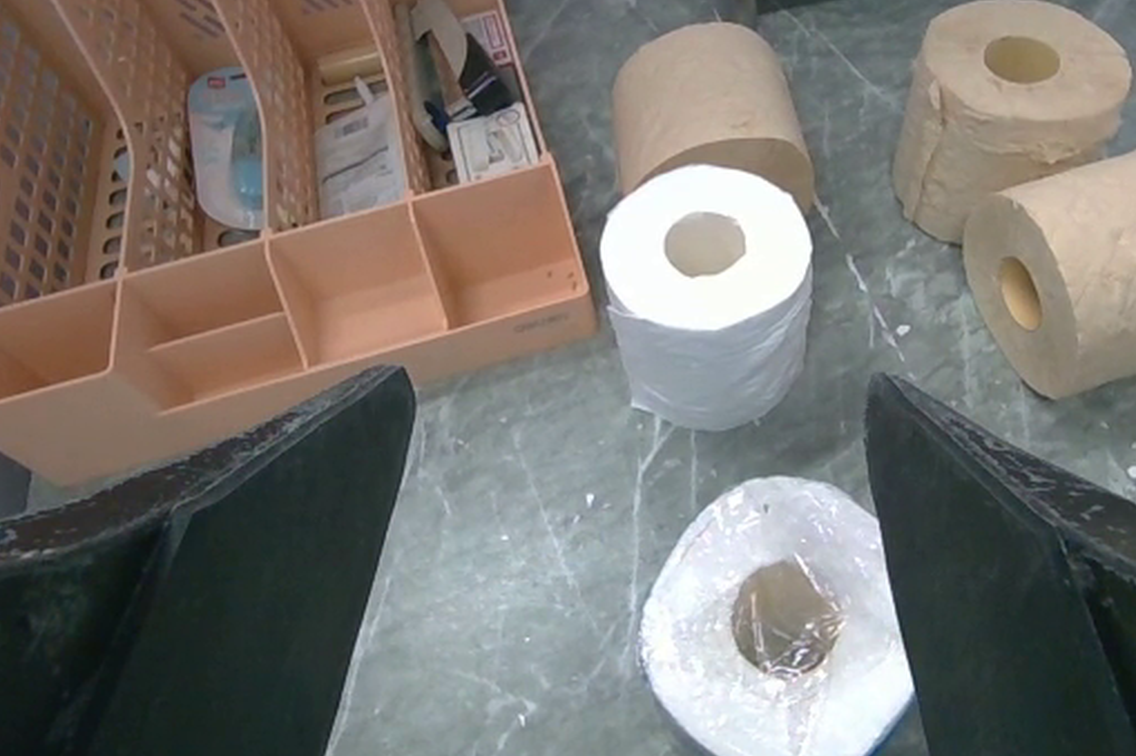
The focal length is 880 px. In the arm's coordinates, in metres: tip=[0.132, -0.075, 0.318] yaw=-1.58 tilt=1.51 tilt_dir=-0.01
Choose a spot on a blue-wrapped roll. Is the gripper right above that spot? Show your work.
Blue-wrapped roll: at (782, 661)
Where the gripper would land: (717, 676)
Offset right in the picture ≈ 0.023 m
Offset up in the picture ≈ 0.005 m
Picture right, in the arm's axes = (cos(yaw), sin(yaw)) = (cos(-1.58), sin(-1.58)) = (-0.009, -1.000)
Picture up, in the arm's axes = (-sin(yaw), cos(yaw)) = (1.000, -0.009)
Move = offset right * picture right + offset up * picture up = 0.023 * (-0.009, -1.000) + 0.005 * (1.000, -0.009) = (0.005, -0.023) m
Goal = tip + move = (0.132, -0.075) + (0.005, -0.023) = (0.137, -0.098) m
Length of the move = sqrt(0.005^2 + (-0.023)^2) = 0.024 m
Lined up (within 0.02 m)? 0.024 >= 0.02, so no
